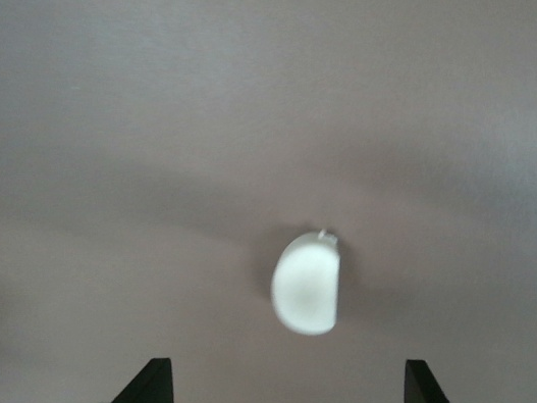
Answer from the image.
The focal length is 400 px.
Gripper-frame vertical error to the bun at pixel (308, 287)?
0.8 inches up

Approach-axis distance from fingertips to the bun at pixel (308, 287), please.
3.3 inches

